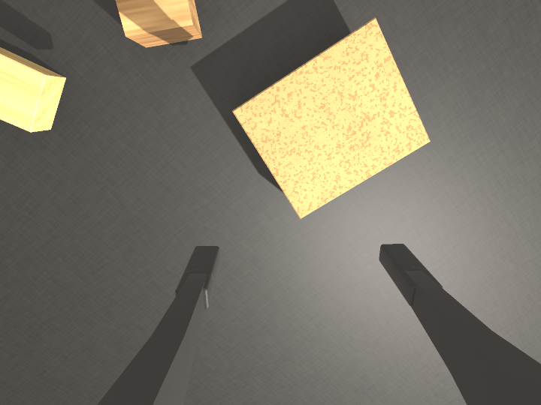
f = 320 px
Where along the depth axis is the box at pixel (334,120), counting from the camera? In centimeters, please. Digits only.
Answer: 21.6
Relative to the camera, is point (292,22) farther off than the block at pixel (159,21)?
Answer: Yep.
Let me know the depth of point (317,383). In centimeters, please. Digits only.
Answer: 34.9
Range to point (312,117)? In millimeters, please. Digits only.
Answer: 215
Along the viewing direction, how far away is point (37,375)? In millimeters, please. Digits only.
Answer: 321
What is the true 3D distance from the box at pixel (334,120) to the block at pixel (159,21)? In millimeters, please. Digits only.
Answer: 127
